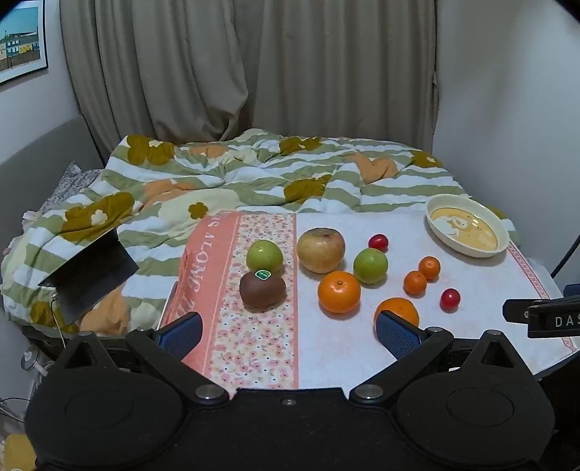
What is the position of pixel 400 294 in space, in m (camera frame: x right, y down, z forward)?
(0.165, 0.063, 0.380)

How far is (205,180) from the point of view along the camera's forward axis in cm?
102.2

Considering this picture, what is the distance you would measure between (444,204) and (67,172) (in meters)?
1.636

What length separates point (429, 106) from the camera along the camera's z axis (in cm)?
125.8

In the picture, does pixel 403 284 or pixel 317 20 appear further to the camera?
pixel 317 20

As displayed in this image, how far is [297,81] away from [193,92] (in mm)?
579

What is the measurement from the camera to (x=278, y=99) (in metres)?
1.363

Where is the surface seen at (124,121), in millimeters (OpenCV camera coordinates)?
(-995, -788, 1265)

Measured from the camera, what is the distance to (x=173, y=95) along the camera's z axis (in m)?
1.196

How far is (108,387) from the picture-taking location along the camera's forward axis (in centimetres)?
5.2

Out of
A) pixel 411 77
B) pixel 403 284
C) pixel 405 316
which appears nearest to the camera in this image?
pixel 405 316

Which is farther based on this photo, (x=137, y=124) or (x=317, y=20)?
(x=137, y=124)

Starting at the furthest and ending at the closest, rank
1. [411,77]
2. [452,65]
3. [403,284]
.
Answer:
[411,77] > [452,65] > [403,284]

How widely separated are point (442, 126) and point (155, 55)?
1625mm

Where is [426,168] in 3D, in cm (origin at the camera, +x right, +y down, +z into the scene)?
(62.9, -38.7, 110.0)

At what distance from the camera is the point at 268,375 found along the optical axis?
29.8 centimetres

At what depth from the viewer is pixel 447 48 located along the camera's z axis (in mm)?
952

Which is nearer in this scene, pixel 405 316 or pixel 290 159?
pixel 405 316

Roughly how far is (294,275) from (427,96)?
146.9cm

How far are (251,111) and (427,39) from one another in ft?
3.732

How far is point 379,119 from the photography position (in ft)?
4.775

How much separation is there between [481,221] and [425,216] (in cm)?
15.0

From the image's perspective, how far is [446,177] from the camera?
101.5 centimetres
